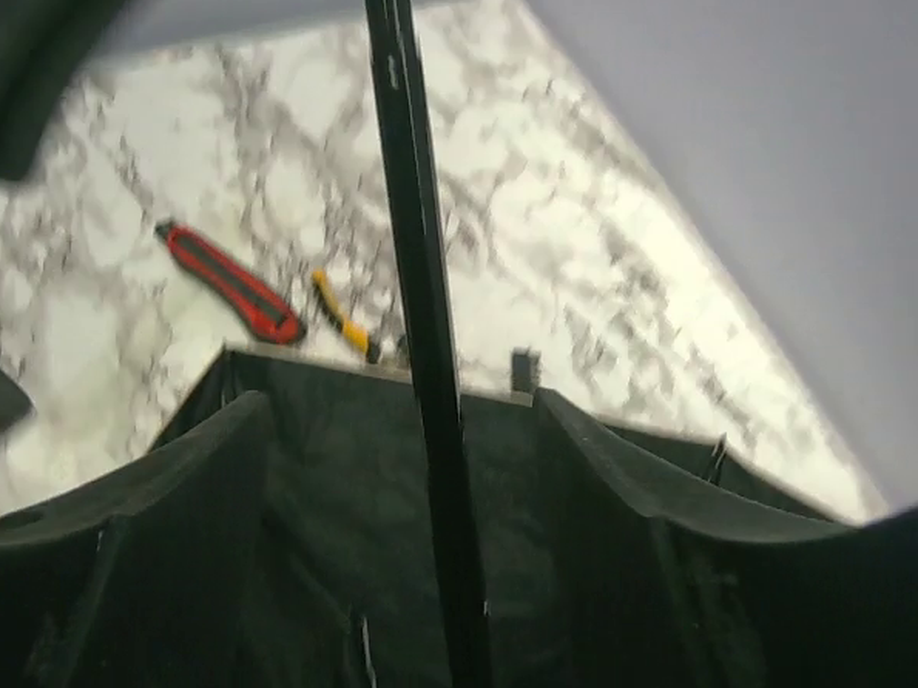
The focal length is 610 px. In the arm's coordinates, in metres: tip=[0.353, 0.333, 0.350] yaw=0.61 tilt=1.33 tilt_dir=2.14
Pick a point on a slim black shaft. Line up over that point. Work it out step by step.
Slim black shaft: pixel (398, 77)
Spot straight below the gripper: (347, 550)
Offset right in the picture ≈ -0.010 m (as if seen from straight overhead; perspective puts the point's pixel right of the landing spot)
Offset up in the picture ≈ 0.033 m
Picture right, in the arm's axes = (cos(yaw), sin(yaw)) = (cos(0.61), sin(0.61)) = (0.820, 0.573)
Picture up, in the arm's axes = (-sin(yaw), cos(yaw)) = (-0.573, 0.820)
Move = offset right · picture right + offset up · picture up = -0.010 · (0.820, 0.573) + 0.033 · (-0.573, 0.820) = (-0.027, 0.021) m
New position = tip + move = (0.353, 0.333) + (-0.027, 0.021) = (0.326, 0.354) m
Distance to move = √((-0.027)² + 0.021²) = 0.034 m
Lined up to begin with (within 0.02 m)? 0.034 ≥ 0.02, so no
